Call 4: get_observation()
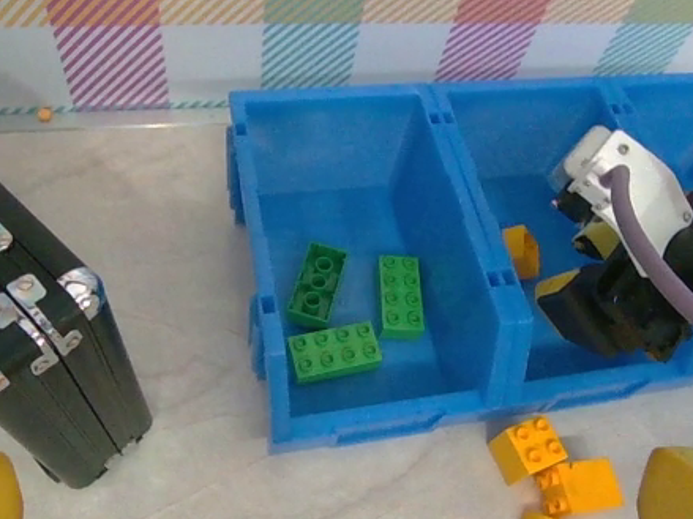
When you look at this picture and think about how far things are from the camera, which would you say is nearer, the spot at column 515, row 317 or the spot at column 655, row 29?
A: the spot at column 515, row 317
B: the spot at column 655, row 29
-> A
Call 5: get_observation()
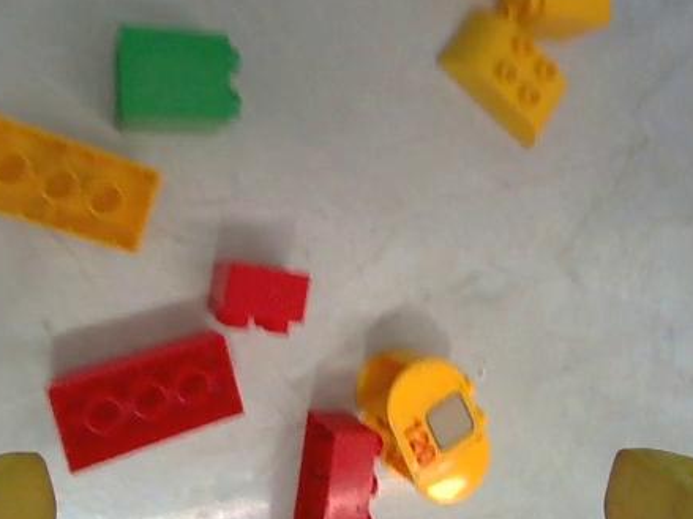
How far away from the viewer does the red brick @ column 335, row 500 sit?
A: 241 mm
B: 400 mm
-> A
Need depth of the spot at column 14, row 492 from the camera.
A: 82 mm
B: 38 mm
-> A
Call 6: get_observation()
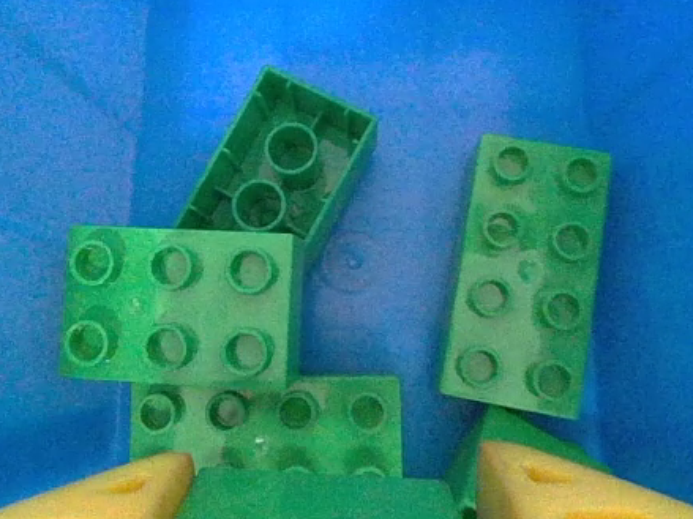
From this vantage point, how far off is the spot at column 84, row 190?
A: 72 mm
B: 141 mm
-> B
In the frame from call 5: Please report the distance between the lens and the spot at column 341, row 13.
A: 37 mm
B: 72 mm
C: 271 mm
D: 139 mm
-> C
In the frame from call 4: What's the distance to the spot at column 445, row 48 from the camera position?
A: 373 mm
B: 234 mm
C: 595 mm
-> C
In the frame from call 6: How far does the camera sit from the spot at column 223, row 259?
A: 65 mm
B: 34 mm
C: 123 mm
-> C
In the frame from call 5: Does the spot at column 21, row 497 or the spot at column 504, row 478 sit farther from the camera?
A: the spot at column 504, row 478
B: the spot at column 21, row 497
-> A
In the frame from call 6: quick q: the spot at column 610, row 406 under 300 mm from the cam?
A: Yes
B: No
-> A
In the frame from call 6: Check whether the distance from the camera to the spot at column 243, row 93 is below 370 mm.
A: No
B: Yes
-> B
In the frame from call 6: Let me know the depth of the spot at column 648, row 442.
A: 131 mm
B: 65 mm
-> A
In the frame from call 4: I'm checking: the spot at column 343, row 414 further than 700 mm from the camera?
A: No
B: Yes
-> A
